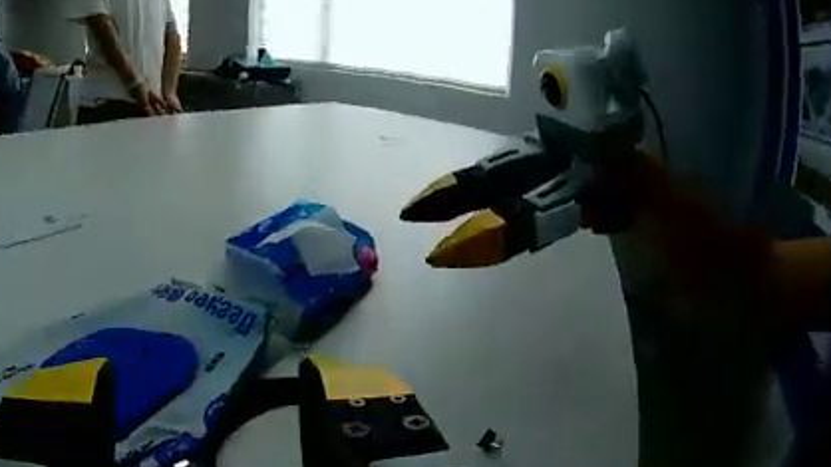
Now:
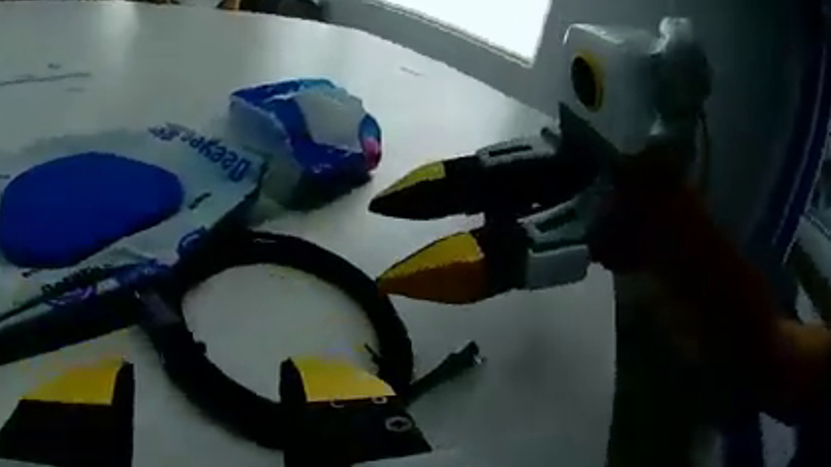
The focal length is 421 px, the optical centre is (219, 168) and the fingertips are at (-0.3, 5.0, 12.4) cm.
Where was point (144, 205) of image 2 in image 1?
[164, 378]
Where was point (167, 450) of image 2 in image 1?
out of view
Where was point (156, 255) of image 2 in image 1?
[185, 428]
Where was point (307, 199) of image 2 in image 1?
[314, 329]
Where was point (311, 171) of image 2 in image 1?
[312, 304]
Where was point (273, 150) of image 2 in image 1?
[274, 296]
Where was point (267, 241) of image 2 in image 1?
[283, 387]
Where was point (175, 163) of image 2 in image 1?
[185, 326]
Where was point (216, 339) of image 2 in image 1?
out of view
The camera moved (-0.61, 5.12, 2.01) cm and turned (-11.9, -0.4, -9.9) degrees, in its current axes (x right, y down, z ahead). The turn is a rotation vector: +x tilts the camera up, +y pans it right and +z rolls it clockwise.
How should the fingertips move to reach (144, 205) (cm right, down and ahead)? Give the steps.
In image 1: (164, 378)
Lens distortion: too large to triangulate
Estimated depth ~ 24.1 cm
Right of the camera = (x - centre x) * depth / focal length = (144 - 219) * 24.1 / 421 = -4.3 cm
Down from the camera = (y - centre y) * depth / focal length = (205 - 168) * 24.1 / 421 = 2.1 cm
From the fingertips = (right, down, depth) - fingertips = (-4.3, 2.1, 24.1) - (-0.3, 5.0, 12.4) = (-4.0, -2.9, 11.7) cm
Between the fingers? no
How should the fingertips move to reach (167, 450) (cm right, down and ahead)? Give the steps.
In image 1: out of view, so can't triangulate
Estimated depth ~ 13.2 cm
Right of the camera ~ -1.9 cm
Down from the camera ~ 10.6 cm
From the fingertips = (right, down, depth) - fingertips = (-1.9, 10.6, 13.2) - (-0.3, 5.0, 12.4) = (-1.6, 5.6, 0.8) cm
Between the fingers? no
